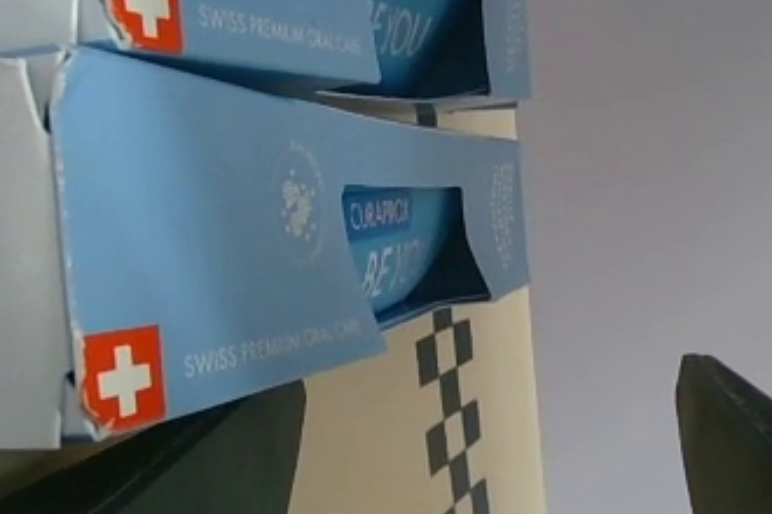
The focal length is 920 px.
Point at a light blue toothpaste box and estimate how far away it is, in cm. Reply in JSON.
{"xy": [83, 244], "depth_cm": 8.4}
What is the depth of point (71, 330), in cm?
8.3
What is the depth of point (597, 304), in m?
0.38
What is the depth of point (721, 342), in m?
0.37
